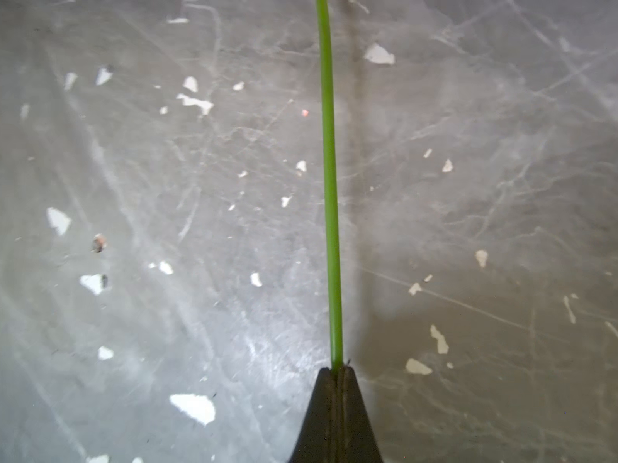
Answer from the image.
From the camera, how far is pixel (370, 97), in cm? Tell me briefly.
Answer: 11.8 centimeters from the camera.
Give me the direct distance from pixel (589, 84) to pixel (599, 63). Use cm. Tell me briefly.
Answer: ~0.8 centimeters
does pixel (215, 415) sit closer to the lens than pixel (589, 84) does
(Y/N)
Answer: N
Compute the depth of pixel (300, 55) in camera coordinates. Use cm. Tell me briefly.
Answer: 13.1 centimeters, roughly.
